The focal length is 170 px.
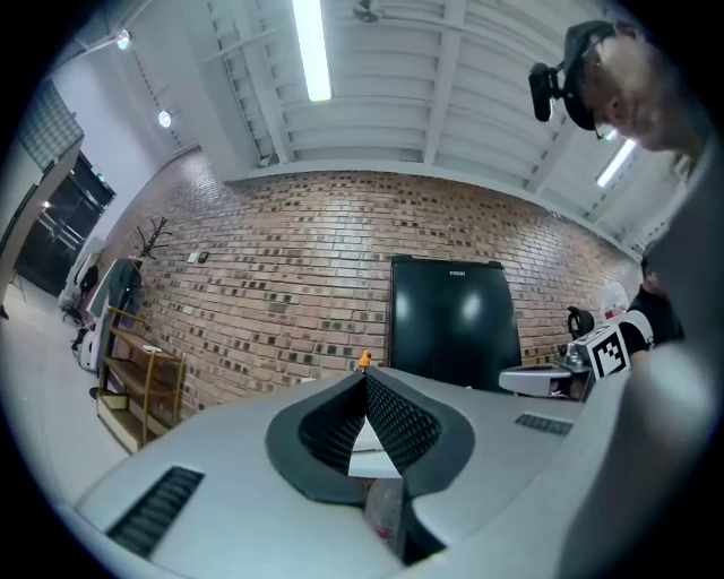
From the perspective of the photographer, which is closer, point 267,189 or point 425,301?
point 425,301

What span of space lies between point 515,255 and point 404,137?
5.089 ft

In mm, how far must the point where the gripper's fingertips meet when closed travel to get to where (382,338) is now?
748

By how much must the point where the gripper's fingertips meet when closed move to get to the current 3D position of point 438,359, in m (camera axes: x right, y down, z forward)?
(0.188, 0.137, 0.302)

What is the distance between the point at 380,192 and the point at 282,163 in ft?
4.03

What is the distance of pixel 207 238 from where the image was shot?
1.12 meters

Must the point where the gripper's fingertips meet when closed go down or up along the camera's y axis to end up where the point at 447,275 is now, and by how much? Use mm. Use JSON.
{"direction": "up", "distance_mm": 92}

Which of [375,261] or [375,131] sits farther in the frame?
[375,131]

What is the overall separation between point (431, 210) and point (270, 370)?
1.47 m

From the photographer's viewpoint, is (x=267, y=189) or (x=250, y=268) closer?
(x=250, y=268)

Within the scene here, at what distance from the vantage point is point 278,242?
106.9 centimetres

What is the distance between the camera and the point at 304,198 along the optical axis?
4.121 feet

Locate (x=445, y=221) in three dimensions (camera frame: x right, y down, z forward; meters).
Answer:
(0.598, -0.491, 1.148)

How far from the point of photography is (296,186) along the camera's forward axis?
1337 millimetres

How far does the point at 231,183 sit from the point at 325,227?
4.835 ft

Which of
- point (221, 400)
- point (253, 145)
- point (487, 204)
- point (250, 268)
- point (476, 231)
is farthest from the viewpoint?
point (253, 145)

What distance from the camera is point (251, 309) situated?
0.87 meters

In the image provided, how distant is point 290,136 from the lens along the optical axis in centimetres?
142.6

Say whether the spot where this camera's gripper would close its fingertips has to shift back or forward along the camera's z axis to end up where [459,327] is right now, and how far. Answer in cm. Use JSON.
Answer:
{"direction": "forward", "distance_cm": 33.2}

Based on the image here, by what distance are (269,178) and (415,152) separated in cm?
156.9

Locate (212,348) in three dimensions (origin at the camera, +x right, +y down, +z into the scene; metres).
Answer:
(-0.884, 0.359, 0.768)

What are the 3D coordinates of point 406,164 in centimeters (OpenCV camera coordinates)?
(42.4, -122.9, 146.5)

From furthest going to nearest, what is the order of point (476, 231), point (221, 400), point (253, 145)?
point (253, 145) → point (476, 231) → point (221, 400)

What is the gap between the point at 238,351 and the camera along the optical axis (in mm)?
775

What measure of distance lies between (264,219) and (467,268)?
1376mm

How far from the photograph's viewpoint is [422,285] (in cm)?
50.5

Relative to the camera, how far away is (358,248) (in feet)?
3.42
